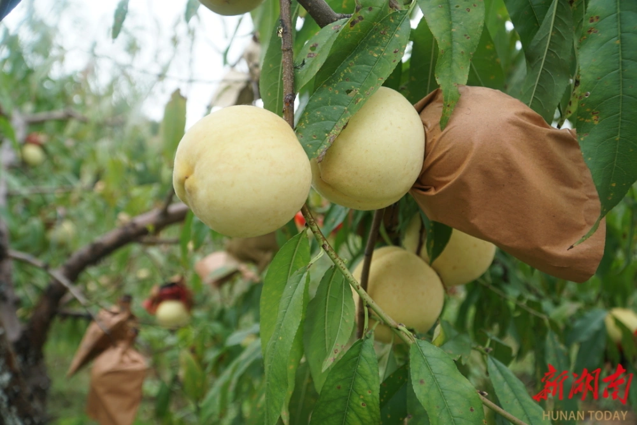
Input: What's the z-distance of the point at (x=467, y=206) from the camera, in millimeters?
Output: 376 mm
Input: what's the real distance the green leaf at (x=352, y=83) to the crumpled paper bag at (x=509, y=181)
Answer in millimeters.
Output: 102 mm
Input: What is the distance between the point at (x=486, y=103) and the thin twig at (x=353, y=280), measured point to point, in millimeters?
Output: 126 mm
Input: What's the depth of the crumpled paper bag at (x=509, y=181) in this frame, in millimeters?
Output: 368 mm
